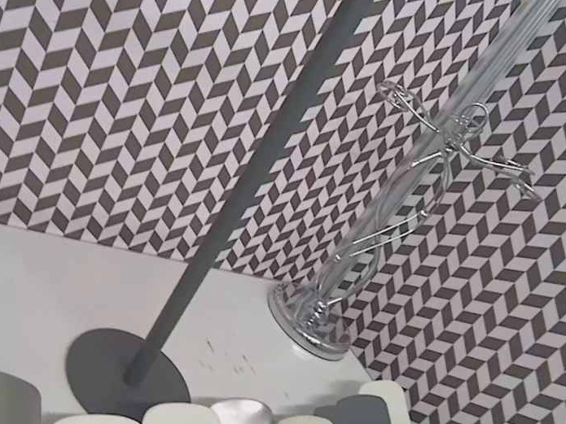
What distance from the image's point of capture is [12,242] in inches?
23.08

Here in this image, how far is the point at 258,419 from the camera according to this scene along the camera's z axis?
1.816 ft

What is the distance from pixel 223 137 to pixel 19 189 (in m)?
0.267

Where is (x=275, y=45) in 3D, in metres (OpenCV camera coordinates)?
(-0.015, -0.181, 0.695)

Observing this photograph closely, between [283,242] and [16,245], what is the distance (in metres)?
0.446

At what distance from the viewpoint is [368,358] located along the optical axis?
3.228 feet

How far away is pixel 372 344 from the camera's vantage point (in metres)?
0.984

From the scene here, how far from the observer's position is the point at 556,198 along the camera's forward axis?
85.1cm

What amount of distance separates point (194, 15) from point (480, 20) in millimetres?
434

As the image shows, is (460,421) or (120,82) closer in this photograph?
(120,82)

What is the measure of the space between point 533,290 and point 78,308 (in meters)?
0.620

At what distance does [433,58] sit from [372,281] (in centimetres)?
35.1

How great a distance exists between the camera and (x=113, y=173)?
0.665 m

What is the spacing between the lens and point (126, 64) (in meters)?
0.598

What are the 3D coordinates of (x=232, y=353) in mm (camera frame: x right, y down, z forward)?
(-66, 172, 684)

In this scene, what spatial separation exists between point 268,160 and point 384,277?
588 mm

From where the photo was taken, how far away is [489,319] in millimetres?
872

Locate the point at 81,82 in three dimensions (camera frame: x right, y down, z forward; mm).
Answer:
(-217, -129, 579)

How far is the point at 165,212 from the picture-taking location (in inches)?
29.28
